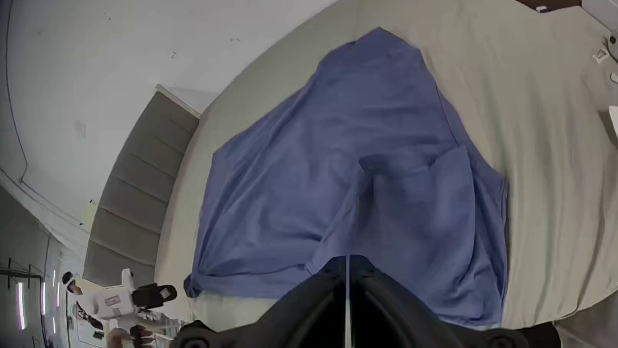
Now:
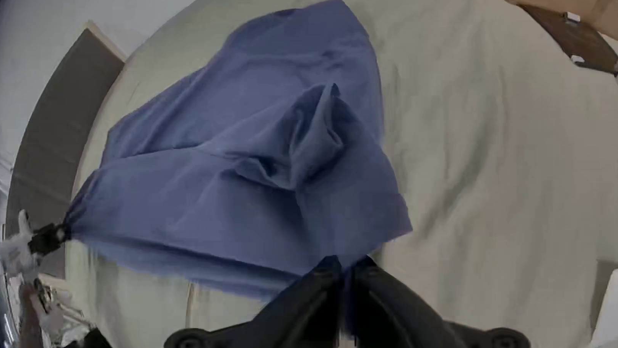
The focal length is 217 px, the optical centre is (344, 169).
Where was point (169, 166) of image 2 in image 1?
[296, 143]
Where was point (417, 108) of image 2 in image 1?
[445, 69]
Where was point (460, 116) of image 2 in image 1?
[469, 65]
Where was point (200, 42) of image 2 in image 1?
[286, 77]
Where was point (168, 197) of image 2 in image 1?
[300, 159]
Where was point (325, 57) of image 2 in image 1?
[389, 58]
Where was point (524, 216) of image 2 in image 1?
[521, 97]
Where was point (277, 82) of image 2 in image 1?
[363, 80]
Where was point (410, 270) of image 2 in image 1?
[466, 135]
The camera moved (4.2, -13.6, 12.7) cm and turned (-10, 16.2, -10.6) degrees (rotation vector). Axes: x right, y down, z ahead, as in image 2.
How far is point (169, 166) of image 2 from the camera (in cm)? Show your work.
In image 1: (296, 143)
Lens distortion: too large to triangulate
Depth by eye ≈ 21.5 cm
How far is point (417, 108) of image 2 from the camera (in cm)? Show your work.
In image 1: (445, 69)
Lens distortion: too large to triangulate
Depth by eye ≈ 18.1 cm
